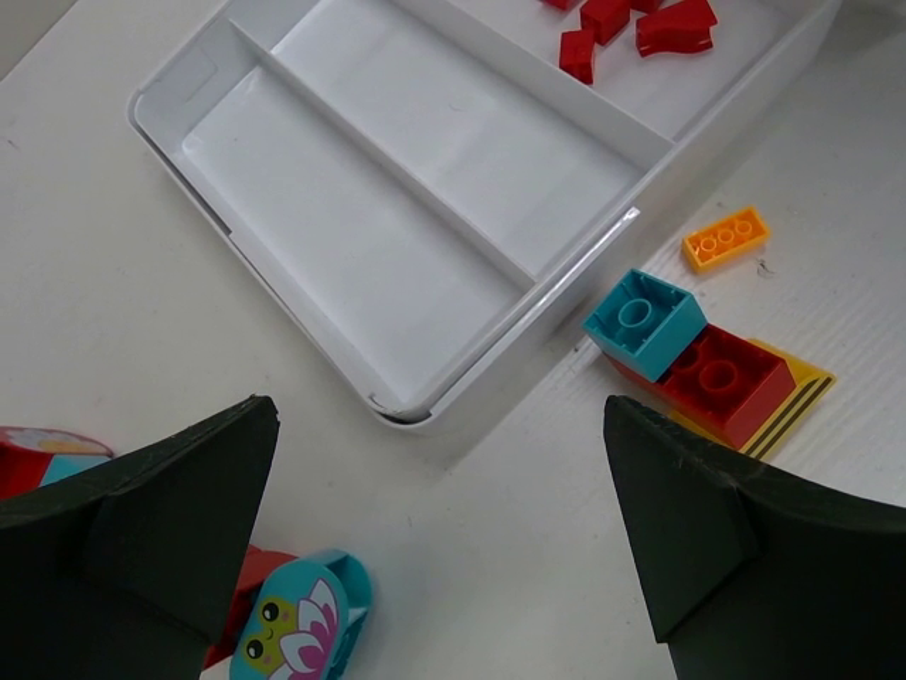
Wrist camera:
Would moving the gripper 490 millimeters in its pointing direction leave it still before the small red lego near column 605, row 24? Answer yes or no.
No
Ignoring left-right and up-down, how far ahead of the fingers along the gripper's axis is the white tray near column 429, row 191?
I'd say 147 millimeters.
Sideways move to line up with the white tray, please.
Something like 7 millimeters to the left.
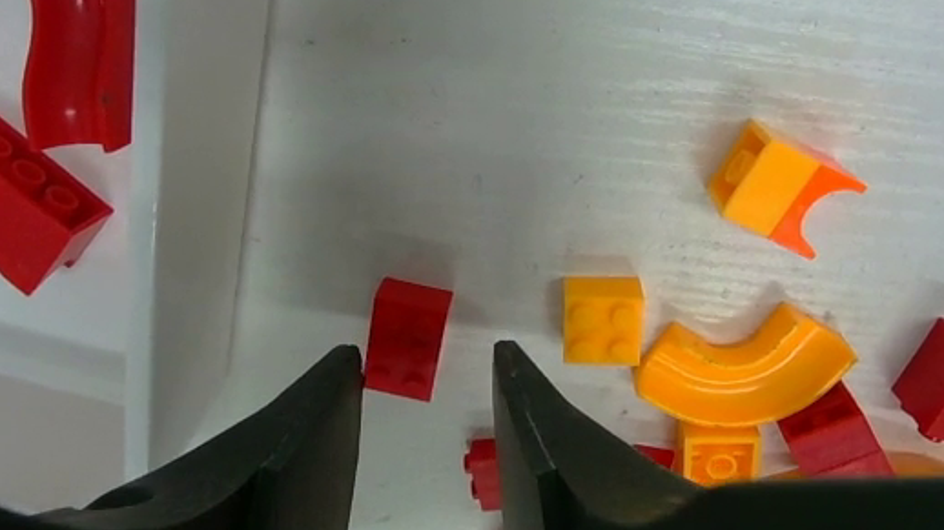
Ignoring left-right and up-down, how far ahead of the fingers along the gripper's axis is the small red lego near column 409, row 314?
I'd say 8 millimeters.
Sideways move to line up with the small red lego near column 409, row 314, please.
Something like 4 millimeters to the left.
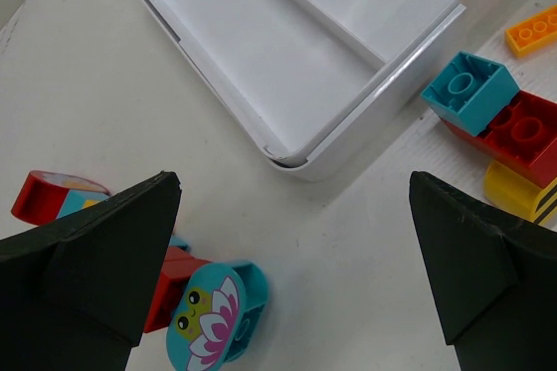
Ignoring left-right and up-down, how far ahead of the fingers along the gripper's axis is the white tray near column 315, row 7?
I'd say 156 millimeters.
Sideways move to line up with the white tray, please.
Something like 13 millimeters to the right.
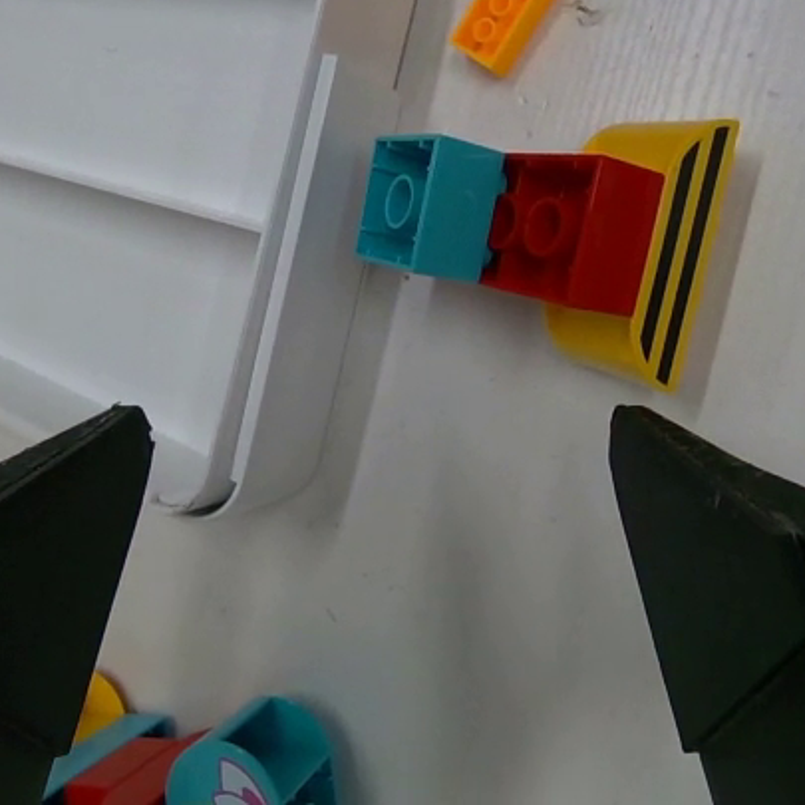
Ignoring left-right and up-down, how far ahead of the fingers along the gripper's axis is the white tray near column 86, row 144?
I'd say 157 millimeters.
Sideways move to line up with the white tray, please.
Something like 112 millimeters to the left.
